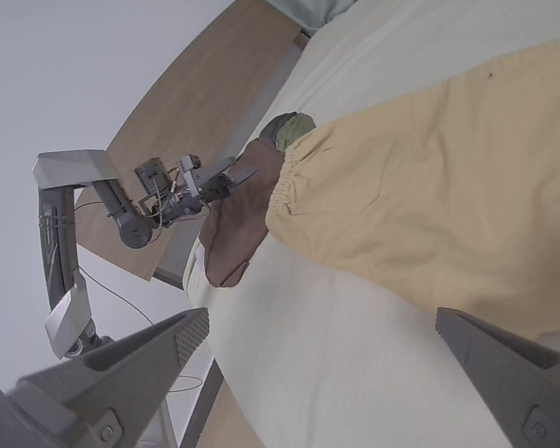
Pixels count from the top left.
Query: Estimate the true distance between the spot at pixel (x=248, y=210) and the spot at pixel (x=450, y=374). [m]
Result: About 0.468 m.
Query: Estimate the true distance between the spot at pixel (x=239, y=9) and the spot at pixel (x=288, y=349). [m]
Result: About 1.481 m.
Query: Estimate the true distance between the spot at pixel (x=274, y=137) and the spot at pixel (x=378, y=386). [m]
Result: About 0.562 m.
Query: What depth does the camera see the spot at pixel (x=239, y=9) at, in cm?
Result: It's about 101.3 cm away.
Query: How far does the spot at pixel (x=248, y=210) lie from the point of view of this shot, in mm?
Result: The depth is 544 mm.
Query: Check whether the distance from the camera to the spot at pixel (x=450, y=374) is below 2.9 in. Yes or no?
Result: no
